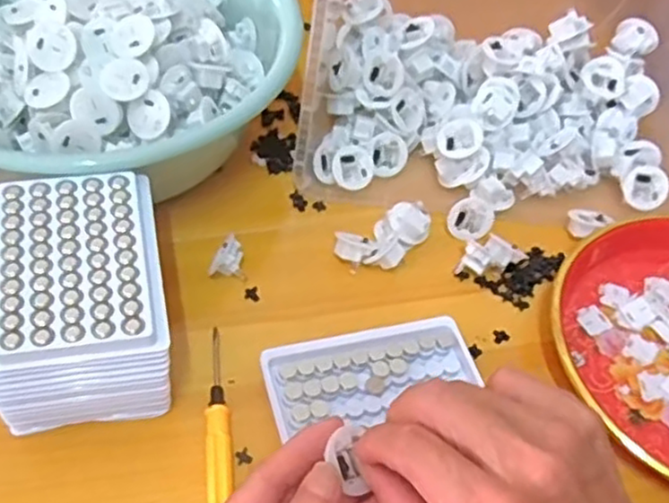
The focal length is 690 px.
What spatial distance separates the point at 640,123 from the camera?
595 mm

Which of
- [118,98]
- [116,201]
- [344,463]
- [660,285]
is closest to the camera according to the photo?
[344,463]

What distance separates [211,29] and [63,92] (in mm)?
110

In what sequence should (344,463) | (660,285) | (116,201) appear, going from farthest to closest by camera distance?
(660,285), (116,201), (344,463)

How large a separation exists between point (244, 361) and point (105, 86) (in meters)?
0.20

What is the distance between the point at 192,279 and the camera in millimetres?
475

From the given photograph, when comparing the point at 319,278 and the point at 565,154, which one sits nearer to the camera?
the point at 319,278

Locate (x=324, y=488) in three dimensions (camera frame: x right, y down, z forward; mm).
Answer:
(-5, 108, 308)

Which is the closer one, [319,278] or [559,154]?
[319,278]

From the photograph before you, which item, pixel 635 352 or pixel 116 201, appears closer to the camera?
pixel 116 201

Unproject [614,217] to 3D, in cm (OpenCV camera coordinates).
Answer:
(20.6, -2.2, 55.1)

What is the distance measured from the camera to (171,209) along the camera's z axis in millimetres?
512

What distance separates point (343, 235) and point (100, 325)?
0.20 meters

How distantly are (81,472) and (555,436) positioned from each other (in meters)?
0.26

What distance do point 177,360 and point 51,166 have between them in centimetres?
14.2

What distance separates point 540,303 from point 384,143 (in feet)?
0.54

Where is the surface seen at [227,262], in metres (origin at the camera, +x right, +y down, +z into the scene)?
(-0.074, 0.008, 0.470)

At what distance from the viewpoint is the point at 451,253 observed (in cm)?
52.6

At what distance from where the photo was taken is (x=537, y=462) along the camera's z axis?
0.873 ft

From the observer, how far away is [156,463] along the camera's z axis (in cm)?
39.3

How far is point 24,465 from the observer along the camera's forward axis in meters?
0.38

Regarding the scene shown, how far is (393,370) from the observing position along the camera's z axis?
1.413ft

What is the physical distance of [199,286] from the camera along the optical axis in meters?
0.47
